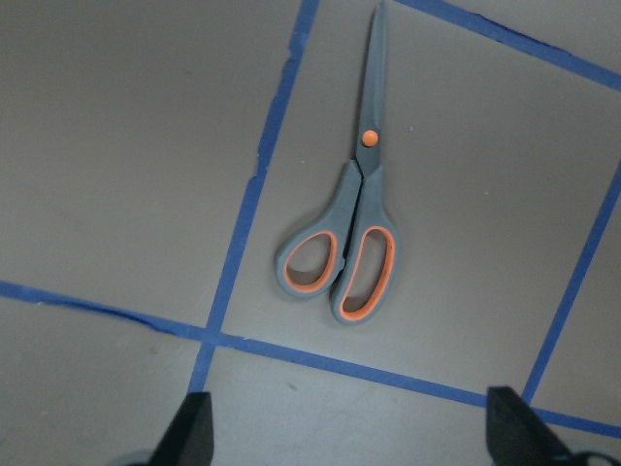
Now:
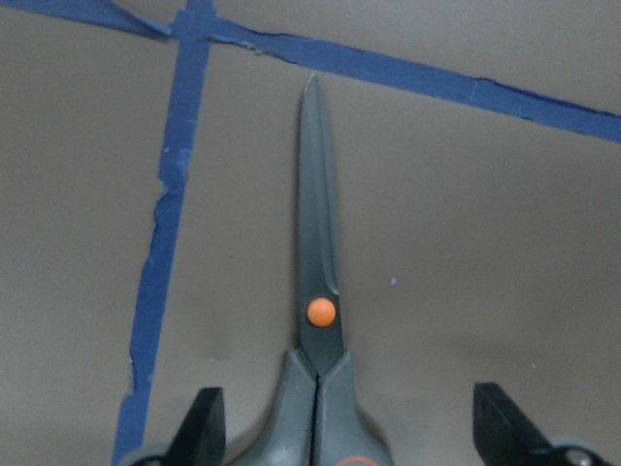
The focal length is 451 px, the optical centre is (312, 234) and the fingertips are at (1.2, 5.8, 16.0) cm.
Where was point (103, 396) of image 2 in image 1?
[239, 175]
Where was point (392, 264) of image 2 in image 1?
[412, 119]
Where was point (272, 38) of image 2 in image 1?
out of view
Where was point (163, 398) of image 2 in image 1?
[272, 181]
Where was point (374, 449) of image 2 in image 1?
[389, 225]
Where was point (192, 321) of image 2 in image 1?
[295, 137]
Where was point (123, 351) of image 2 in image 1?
[254, 149]
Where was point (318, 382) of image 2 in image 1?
[362, 180]
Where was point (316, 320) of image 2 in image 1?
[366, 143]
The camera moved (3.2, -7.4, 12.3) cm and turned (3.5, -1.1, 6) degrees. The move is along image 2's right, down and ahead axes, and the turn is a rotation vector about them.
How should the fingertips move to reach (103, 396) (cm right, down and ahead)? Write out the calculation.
Same point in image 1: (239, 175)
Lens distortion: small
With the camera's turn undone = (239, 175) rotated by (-3.5, 1.1, -6) degrees = (244, 210)
Shift in y = 210 - 396 = -186 px
Pixels from centre = 210 - 234 = -24 px
Depth = (focal length × move down - pixels from centre × move ahead) / shift = (451 × (-7.4) - (-24) × 12.3) / (-186) = (-3337.4 - (-295.2)) / (-186) = -3042.2 / (-186) = 16.4 cm
Right of the camera = (x - centre x) × depth / focal length = (103 - 312) × 16.4 / 451 = -7.6 cm
Down from the camera = (y - centre y) × depth / focal length = (396 - 234) × 16.4 / 451 = 5.9 cm
Offset = (right, down, depth) - fingertips = (-7.6, 5.9, 16.4) - (1.2, 5.8, 16.0) = (-8.8, 0.1, 0.4) cm
Would closing now pinch that exact spot? no
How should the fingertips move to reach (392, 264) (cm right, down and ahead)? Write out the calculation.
Same point in image 1: (412, 119)
Lens distortion: small
With the camera's turn undone = (412, 119) rotated by (-3.5, 1.1, -6) degrees = (409, 137)
Shift in y = 137 - 264 = -127 px
Pixels from centre = 137 - 234 = -97 px
Depth = (focal length × move down - pixels from centre × move ahead) / shift = (451 × (-7.4) - (-97) × 12.3) / (-127) = (-3337.4 - (-1193.1)) / (-127) = -2144.3 / (-127) = 16.9 cm
Right of the camera = (x - centre x) × depth / focal length = (392 - 312) × 16.9 / 451 = 3.0 cm
Down from the camera = (y - centre y) × depth / focal length = (264 - 234) × 16.9 / 451 = 1.1 cm
Offset = (right, down, depth) - fingertips = (3.0, 1.1, 16.9) - (1.2, 5.8, 16.0) = (1.8, -4.7, 0.9) cm
Would closing now pinch that exact spot? no
